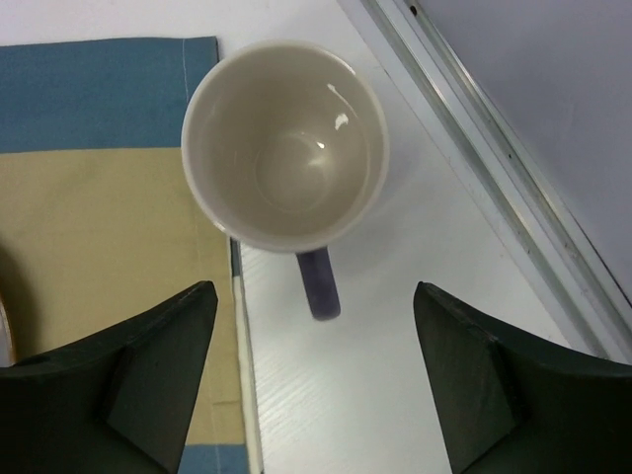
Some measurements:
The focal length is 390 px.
Input: Tell me how wide the mug at (286,135) is.
(1) 16.0 centimeters (2) 7.9 centimeters (3) 32.5 centimeters
Output: 2
Input: I need the actual distance from the placemat at (106,234) to the mug at (286,135), not the on-screen one.
(1) 12.9 centimeters (2) 6.7 centimeters
Output: 1
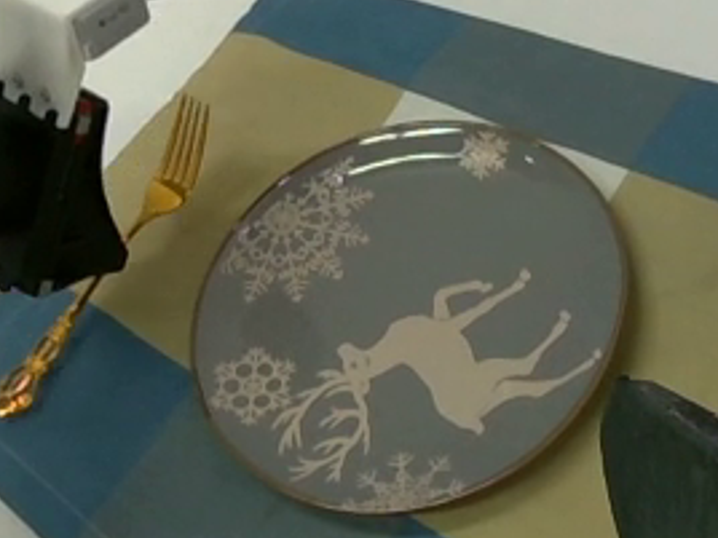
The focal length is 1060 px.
Input: Tell me how wide the plate at (411,311) is.
(1) 10.9 centimeters (2) 5.7 centimeters (3) 20.9 centimeters
Output: 3
